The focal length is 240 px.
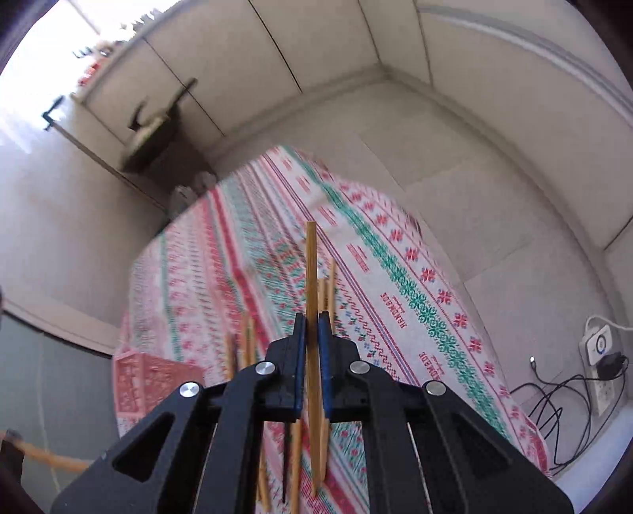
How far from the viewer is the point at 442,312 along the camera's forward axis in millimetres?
201

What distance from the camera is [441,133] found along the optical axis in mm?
626

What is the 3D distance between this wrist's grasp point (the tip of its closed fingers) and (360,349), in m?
0.11

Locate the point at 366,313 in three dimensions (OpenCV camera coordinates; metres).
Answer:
(0.053, 0.051, 0.233)

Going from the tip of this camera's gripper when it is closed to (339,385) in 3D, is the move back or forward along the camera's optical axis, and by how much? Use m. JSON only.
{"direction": "back", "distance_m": 0.059}

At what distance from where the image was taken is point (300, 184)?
13.18 inches

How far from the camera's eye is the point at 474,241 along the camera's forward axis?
0.46 metres

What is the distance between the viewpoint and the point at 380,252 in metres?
0.26

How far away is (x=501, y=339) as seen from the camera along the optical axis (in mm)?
353

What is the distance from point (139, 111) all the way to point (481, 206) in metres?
1.11

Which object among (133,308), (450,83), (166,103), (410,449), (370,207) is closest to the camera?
(410,449)

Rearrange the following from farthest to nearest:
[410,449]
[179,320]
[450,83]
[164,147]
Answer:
[164,147], [450,83], [179,320], [410,449]

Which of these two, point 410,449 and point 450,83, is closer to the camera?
point 410,449

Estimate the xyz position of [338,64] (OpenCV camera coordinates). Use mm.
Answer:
(115, -858, 803)

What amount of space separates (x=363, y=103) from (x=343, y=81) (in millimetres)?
188

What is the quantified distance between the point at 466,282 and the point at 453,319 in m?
0.31

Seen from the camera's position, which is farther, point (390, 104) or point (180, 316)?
point (390, 104)

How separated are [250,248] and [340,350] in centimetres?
25.5

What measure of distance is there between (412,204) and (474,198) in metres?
0.17

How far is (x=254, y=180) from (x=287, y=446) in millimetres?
387

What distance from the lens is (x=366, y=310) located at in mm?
234

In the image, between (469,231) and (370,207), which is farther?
(469,231)

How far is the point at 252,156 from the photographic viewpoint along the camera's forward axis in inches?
36.81

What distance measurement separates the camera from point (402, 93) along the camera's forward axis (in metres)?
0.79

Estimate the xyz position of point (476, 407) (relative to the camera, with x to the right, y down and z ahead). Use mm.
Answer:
(142, 126, 147)

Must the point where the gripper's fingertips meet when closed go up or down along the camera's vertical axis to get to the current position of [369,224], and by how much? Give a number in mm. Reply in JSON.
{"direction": "up", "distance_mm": 79}

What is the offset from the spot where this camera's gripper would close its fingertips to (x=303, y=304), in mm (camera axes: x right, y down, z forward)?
(-11, 11, 134)
